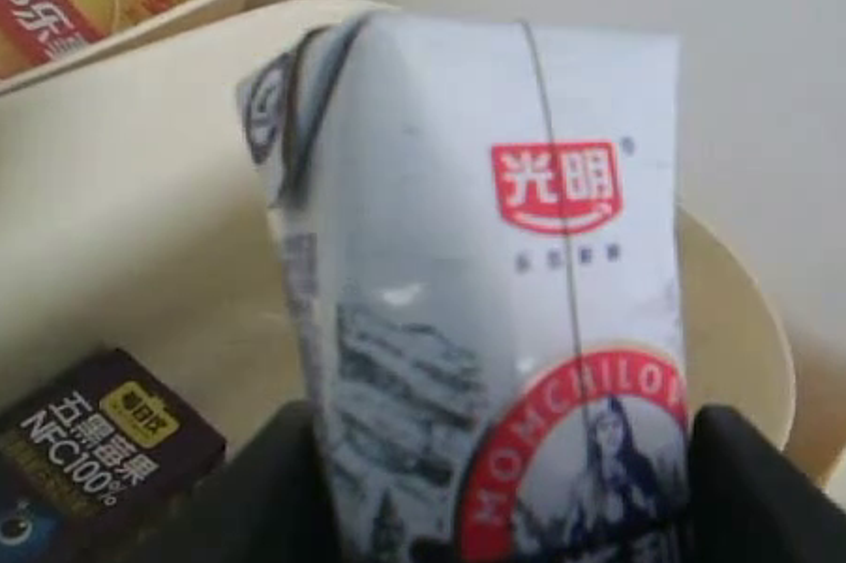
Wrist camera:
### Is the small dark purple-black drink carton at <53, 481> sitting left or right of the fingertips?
Should be left.

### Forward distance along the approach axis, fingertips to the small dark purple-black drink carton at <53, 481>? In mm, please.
About 119 mm, forward only.

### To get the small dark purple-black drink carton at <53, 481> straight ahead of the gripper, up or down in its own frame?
Move the gripper down.

